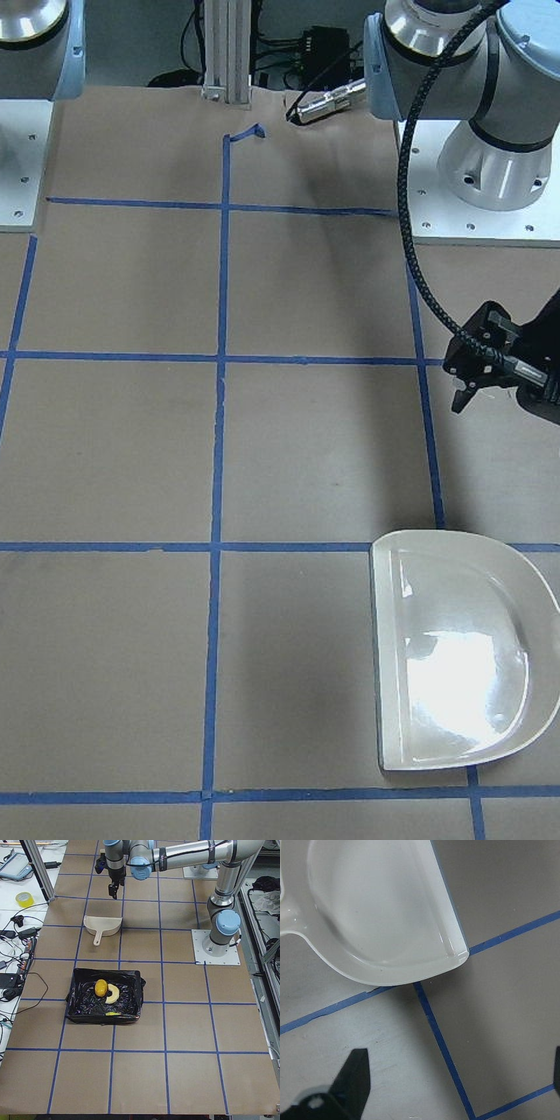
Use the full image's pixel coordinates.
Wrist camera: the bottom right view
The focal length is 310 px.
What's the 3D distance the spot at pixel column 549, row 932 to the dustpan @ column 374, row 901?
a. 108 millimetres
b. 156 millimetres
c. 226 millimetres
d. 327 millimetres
c. 226 millimetres
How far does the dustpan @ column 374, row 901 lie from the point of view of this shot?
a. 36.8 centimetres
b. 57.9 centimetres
a. 36.8 centimetres
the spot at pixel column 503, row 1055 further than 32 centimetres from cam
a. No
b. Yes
b. Yes
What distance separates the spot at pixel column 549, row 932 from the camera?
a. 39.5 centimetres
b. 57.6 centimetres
a. 39.5 centimetres
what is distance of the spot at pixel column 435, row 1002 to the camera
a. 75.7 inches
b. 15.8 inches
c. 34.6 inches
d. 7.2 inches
b. 15.8 inches
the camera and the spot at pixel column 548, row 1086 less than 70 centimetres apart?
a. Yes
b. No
a. Yes
